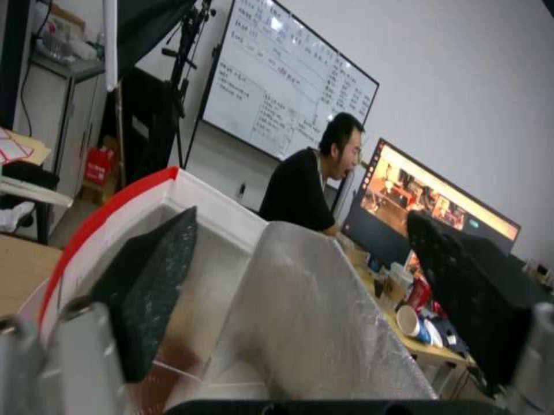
Measured across, the cup near (412, 327) comes to 8 centimetres.
The camera is separated from the cup near (412, 327) by 107 centimetres.
The direct distance between the cup near (412, 327) and the whiteboard near (281, 81) works out to 179 centimetres.
